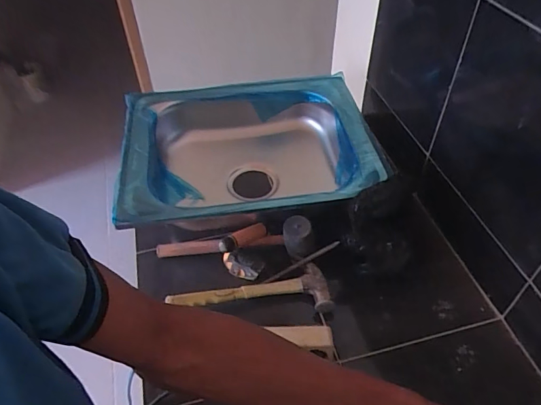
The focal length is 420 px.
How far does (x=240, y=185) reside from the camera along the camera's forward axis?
1.052 m

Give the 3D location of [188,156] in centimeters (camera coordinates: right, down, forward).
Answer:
(-20.0, -11.2, 102.6)

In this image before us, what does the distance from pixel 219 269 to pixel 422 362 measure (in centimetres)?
38.1

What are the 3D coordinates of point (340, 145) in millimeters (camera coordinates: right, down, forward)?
(164, -132, 980)

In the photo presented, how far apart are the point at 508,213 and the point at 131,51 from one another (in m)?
1.878

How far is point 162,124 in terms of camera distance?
3.239 feet

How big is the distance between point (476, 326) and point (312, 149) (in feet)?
1.748

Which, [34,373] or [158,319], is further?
[158,319]

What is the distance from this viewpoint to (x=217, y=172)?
1.024 metres

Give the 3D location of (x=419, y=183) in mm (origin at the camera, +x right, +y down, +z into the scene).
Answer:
(335, -44, 948)

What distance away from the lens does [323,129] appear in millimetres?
1043

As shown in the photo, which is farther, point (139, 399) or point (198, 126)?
point (198, 126)

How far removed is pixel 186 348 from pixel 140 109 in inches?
28.95

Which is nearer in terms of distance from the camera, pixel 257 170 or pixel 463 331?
pixel 463 331

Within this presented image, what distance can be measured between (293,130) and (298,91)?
9.4 centimetres

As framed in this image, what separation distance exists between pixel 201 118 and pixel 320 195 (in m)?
0.428

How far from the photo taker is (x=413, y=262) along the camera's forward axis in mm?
726

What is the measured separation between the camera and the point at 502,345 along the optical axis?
2.194 feet

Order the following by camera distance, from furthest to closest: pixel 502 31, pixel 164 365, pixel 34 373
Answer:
pixel 502 31 > pixel 164 365 > pixel 34 373

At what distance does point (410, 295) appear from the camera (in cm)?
72.0

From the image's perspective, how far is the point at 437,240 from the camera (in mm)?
739

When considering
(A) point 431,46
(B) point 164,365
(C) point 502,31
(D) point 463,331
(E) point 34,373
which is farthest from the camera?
(A) point 431,46

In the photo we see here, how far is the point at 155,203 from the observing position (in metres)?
0.749
